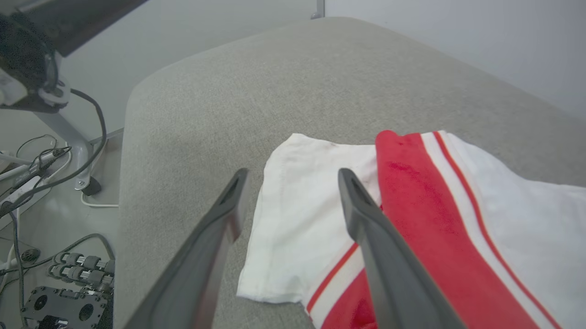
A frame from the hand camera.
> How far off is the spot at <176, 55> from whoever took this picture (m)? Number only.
0.765
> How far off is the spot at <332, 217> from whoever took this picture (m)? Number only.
0.173
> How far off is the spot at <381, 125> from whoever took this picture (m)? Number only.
0.230
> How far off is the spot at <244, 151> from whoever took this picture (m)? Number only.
0.237
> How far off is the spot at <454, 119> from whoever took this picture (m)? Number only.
0.227
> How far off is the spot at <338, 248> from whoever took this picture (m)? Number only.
0.158
